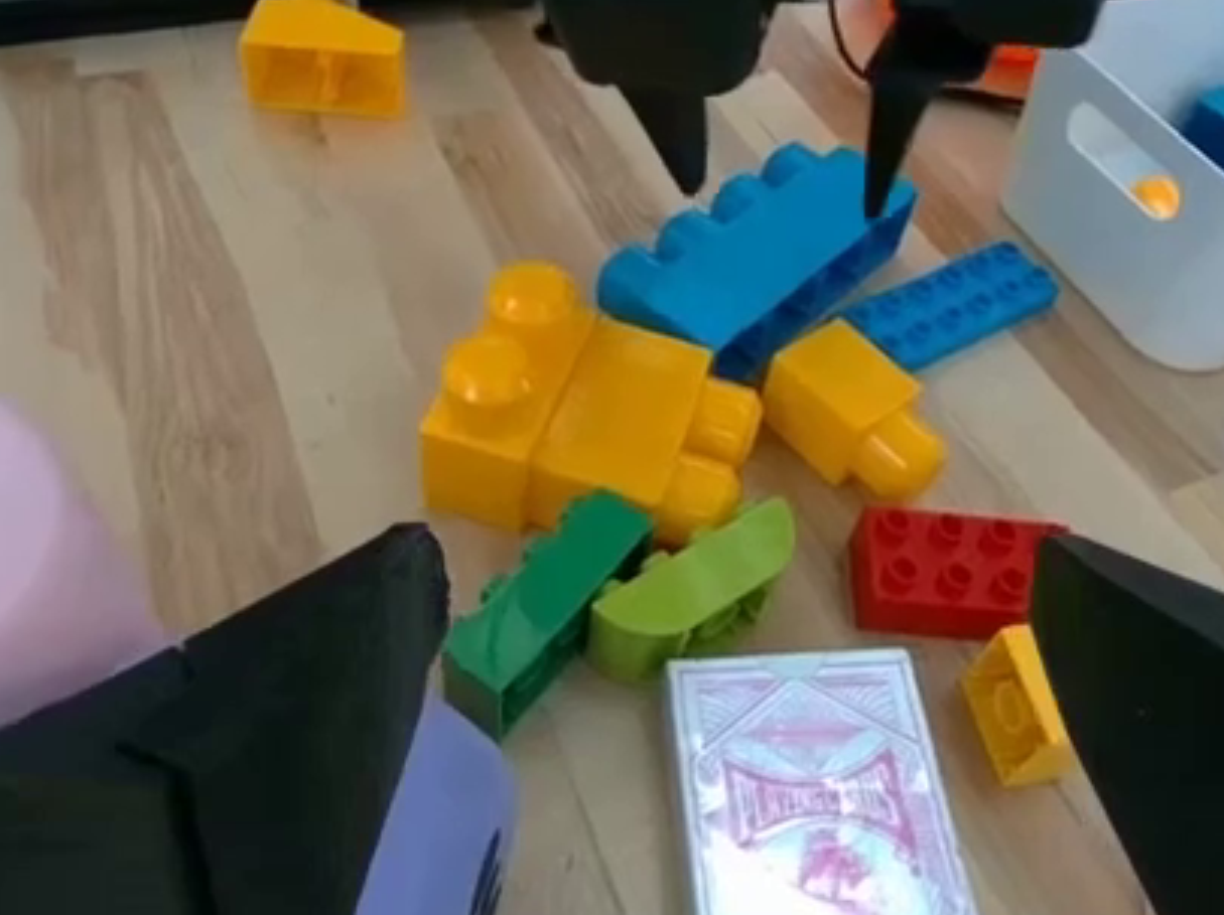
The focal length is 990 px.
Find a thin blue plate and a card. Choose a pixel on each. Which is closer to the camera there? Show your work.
Thin blue plate: pixel (935, 309), depth ≈ 36.7 cm
Card: pixel (814, 744), depth ≈ 24.6 cm
Compare the depths: 24.6 < 36.7
Answer: card
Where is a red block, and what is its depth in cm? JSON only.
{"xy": [950, 566], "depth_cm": 28.2}
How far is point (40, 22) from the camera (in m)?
0.425
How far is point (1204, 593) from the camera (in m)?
0.088
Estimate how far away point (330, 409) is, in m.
0.319
